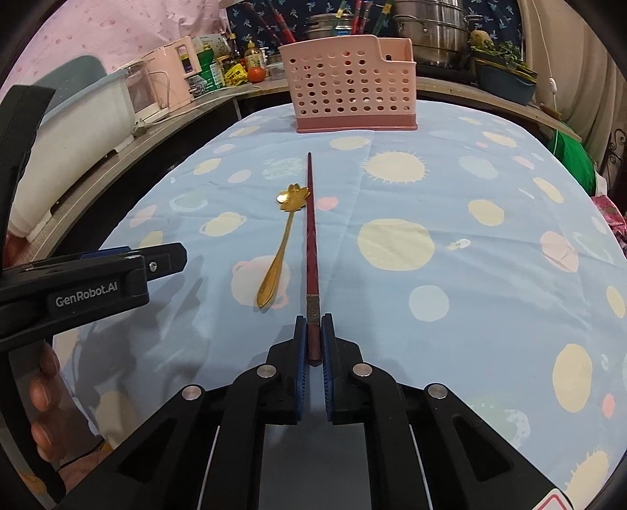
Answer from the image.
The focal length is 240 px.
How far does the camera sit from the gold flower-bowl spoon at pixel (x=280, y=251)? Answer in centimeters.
17.3 cm

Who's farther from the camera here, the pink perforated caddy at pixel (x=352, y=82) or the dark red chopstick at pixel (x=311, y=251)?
The pink perforated caddy

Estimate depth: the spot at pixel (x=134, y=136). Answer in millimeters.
389 mm

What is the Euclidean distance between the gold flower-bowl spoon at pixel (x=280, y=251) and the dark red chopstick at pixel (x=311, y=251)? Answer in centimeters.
2.5 cm

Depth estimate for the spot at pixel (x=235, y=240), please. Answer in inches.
7.4 in

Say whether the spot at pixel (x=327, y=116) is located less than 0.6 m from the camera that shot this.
Yes

